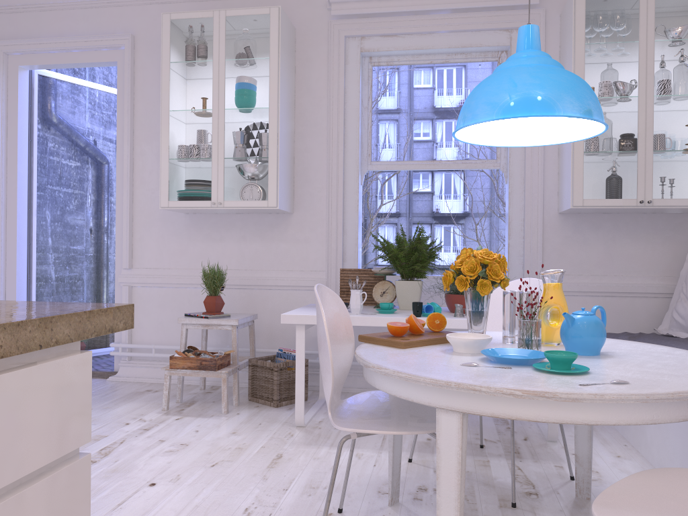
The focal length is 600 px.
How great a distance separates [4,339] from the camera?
765mm

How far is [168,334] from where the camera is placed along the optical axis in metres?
4.38

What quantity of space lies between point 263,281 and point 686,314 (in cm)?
268

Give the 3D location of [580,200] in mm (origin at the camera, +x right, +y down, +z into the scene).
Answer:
(1405, -341, 3534)

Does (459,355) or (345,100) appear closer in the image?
(459,355)

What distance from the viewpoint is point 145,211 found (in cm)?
441

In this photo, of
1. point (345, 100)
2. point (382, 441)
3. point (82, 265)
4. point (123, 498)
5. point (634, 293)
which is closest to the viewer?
point (123, 498)

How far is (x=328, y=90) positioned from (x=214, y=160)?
0.95 meters

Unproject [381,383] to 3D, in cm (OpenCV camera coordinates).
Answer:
(11, 36, 169)

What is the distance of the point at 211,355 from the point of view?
359 cm

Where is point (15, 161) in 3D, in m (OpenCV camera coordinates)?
(-2.55, -0.75, 4.64)

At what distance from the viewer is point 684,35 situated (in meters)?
3.44

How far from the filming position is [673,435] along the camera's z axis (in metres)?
2.46

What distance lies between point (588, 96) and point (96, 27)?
3.80m

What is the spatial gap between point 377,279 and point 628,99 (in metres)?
1.83

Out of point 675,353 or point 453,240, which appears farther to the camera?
point 453,240

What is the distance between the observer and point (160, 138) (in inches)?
157

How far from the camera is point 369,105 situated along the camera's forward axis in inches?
168

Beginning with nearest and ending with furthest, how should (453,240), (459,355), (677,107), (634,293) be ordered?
(459,355) < (677,107) < (634,293) < (453,240)

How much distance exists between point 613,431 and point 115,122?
4.72 meters

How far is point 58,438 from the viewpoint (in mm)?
876

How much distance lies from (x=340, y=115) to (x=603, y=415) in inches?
125

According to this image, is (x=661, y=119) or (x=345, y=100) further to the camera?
(x=345, y=100)
